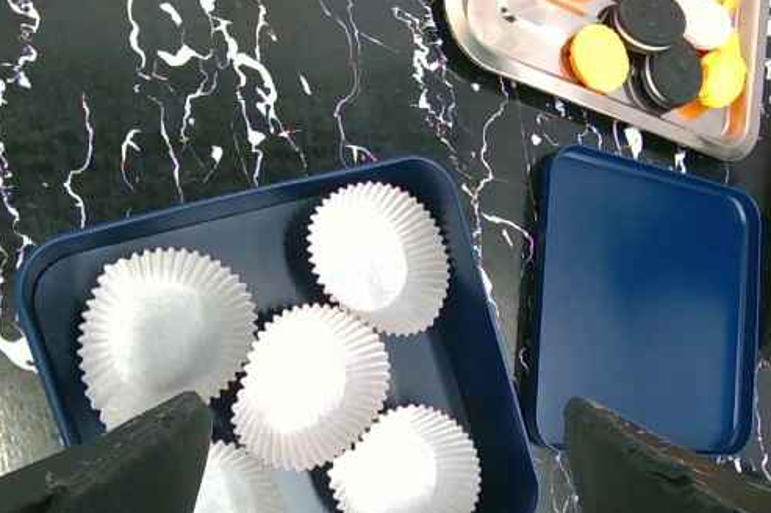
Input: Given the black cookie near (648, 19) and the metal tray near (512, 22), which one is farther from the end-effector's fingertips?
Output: The black cookie
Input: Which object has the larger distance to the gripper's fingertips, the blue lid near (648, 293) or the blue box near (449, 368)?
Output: The blue lid
